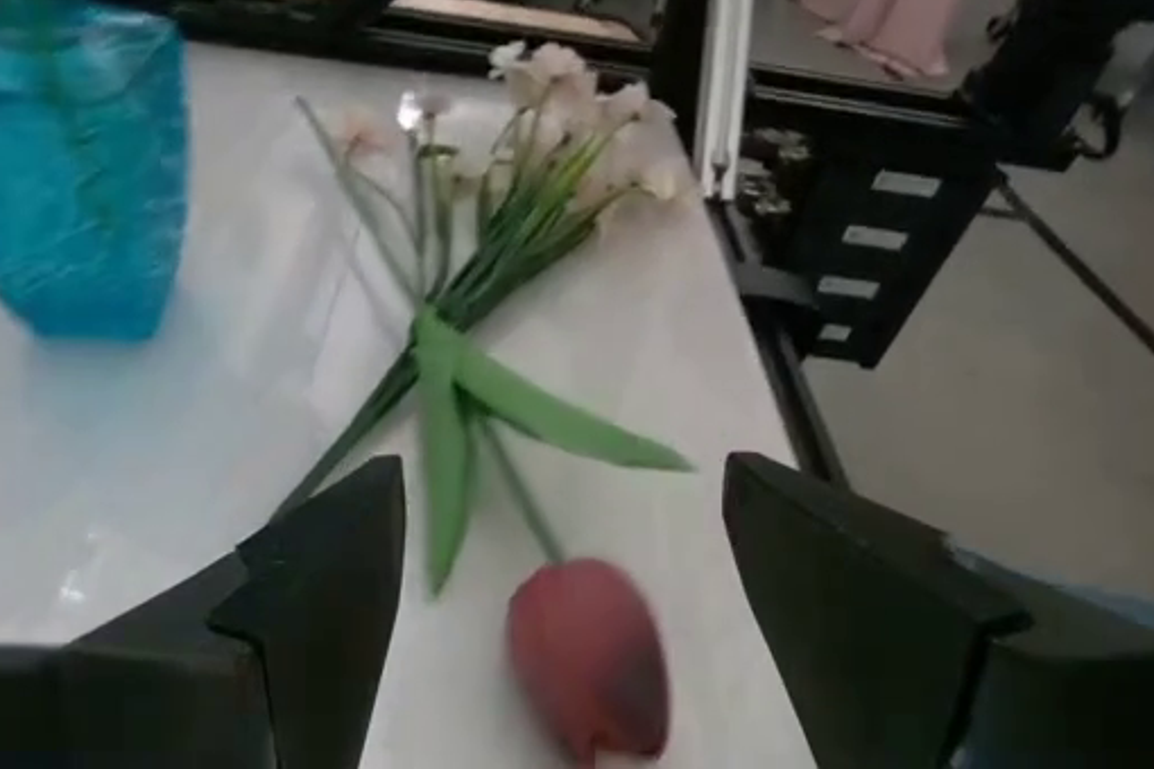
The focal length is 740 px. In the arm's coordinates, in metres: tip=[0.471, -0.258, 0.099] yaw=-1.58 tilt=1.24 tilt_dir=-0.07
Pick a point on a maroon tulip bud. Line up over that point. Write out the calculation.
Maroon tulip bud: at (589, 657)
Where the gripper would land: (465, 763)
Gap right in the picture ≈ 0.022 m
Gap up in the picture ≈ 0.010 m
Picture right, in the arm's axes = (cos(yaw), sin(yaw)) = (cos(-1.58), sin(-1.58)) = (-0.009, -1.000)
Picture up, in the arm's axes = (-sin(yaw), cos(yaw)) = (1.000, -0.009)
Move = gap right × picture right + gap up × picture up = 0.022 × (-0.009, -1.000) + 0.010 × (1.000, -0.009) = (0.010, -0.022) m
Target = tip + move = (0.471, -0.258) + (0.010, -0.022) = (0.481, -0.280) m
Length of the move = √(0.010² + (-0.022)²) = 0.024 m
Lined up already (within 0.02 m)? 0.024 ≥ 0.02, so no
